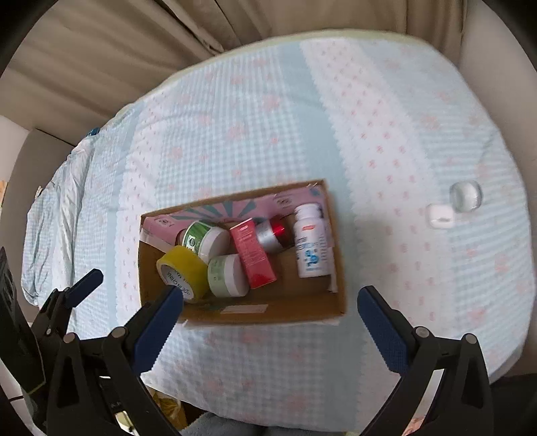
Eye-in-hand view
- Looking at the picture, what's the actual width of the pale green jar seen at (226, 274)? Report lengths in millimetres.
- About 56 mm
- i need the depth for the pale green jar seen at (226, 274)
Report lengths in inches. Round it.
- About 11 in
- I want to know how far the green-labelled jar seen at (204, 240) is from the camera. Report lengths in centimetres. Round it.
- About 31 cm
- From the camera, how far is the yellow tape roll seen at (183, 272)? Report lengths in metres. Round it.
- About 0.29 m
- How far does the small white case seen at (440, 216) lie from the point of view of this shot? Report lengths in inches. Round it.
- About 10 in
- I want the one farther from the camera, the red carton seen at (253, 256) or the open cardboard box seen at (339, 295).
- The red carton
